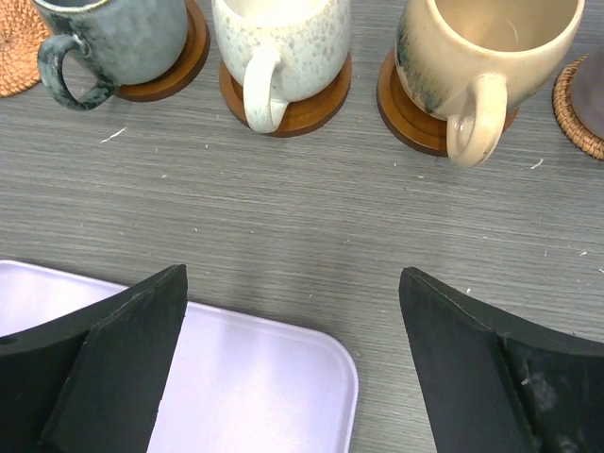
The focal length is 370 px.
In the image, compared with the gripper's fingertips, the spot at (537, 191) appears higher.
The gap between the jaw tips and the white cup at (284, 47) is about 14.7 cm.
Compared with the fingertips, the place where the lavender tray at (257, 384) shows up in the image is lower.
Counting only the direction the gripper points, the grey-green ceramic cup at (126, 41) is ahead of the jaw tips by 17.6 cm.
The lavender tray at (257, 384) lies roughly 14.5 cm from the fingertips.
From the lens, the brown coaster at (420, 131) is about 28.0 cm away.
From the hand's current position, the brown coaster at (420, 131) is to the right.
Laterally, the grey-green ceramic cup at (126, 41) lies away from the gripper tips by 11.3 cm to the left.
